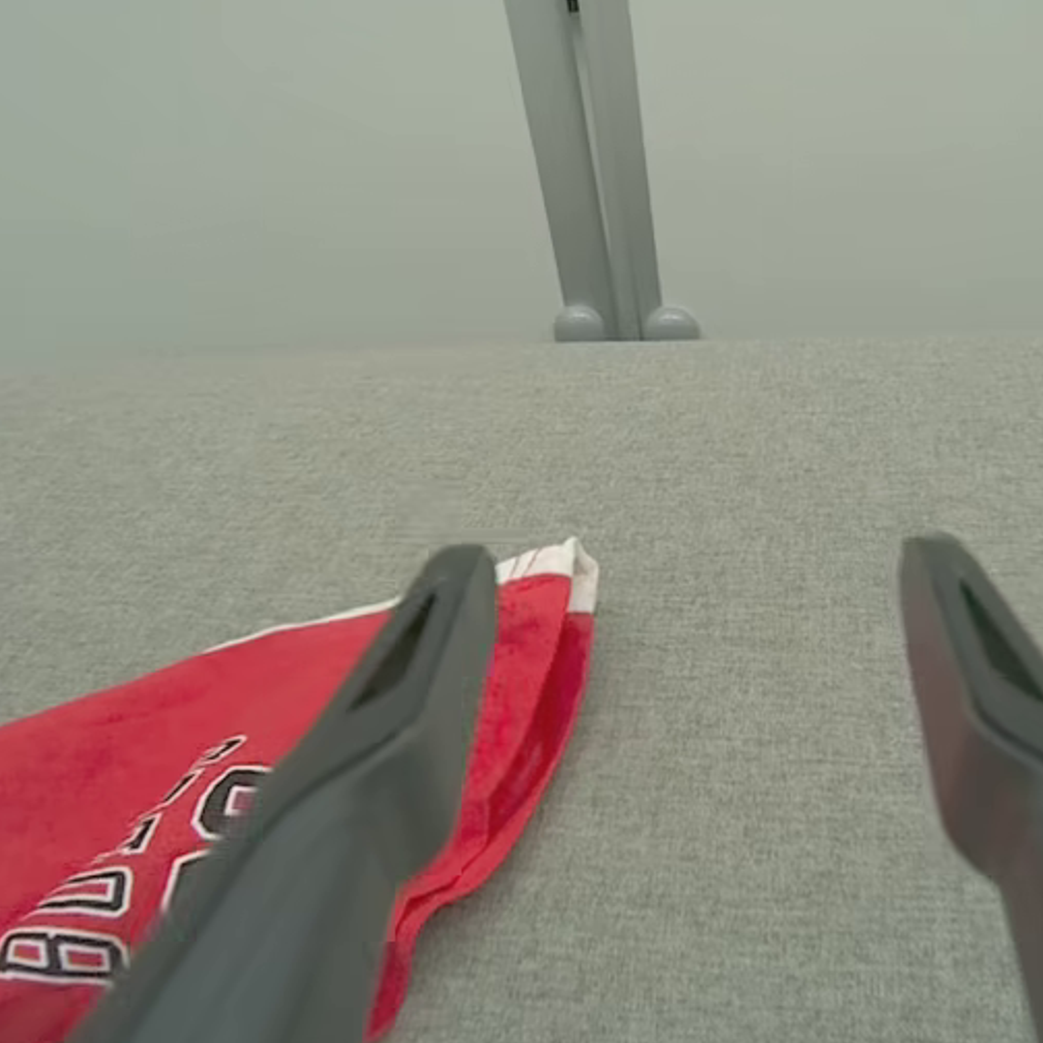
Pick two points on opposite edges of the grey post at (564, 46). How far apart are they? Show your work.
Real size: about 8.1 cm
Edges: (512, 55), (634, 34)
Apparent size = sqrt((634 - 512)^2 + (55 - 34)^2) = 124 px
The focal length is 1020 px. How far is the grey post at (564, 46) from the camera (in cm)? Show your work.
Distance from the camera = focal length * real size / apparent size = 1020 * 8.1 / 124 = 66.6 cm
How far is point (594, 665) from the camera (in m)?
0.27
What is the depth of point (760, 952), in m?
0.21
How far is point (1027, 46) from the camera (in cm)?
59.2
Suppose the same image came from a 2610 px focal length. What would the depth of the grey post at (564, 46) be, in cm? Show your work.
Distance from the camera = focal length * real size / apparent size = 2610 * 8.1 / 124 = 170.5 cm
